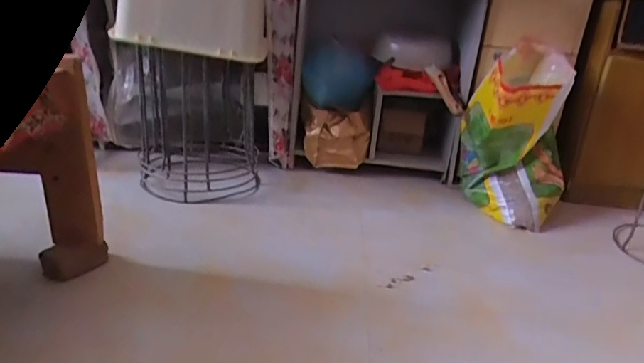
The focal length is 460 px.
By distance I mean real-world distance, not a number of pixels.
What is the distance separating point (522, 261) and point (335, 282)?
0.419m

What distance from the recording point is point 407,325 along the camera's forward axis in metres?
0.849

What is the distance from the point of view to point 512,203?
1.155 meters

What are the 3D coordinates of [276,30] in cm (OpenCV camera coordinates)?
(-12.5, -41.7, 128.1)

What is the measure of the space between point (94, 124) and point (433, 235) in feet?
3.497

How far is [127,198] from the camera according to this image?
116.8 centimetres

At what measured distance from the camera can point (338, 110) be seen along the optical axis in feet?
4.401

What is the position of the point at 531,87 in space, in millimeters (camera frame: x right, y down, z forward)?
(454, -203, 1001)

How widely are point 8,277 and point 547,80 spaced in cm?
122.5

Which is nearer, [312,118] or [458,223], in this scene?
[458,223]

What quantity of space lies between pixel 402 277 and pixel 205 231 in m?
0.467

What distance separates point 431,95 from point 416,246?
1.416 ft

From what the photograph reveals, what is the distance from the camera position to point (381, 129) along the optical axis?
1.366 m

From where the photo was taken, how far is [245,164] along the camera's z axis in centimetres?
135.0

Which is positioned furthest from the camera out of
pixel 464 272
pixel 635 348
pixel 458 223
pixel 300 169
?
pixel 300 169

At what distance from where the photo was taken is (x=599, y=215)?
1.214 m

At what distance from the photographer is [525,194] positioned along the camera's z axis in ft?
3.795

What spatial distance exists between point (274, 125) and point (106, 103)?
51.5cm

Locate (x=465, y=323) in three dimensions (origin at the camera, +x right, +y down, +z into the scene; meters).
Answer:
(0.276, 0.273, 0.890)

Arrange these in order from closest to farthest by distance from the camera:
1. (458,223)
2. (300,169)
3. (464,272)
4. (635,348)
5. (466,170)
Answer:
1. (635,348)
2. (464,272)
3. (458,223)
4. (466,170)
5. (300,169)

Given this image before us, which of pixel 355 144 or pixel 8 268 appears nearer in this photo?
pixel 8 268

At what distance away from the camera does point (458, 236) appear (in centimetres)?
107.5

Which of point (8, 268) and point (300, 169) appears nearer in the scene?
point (8, 268)
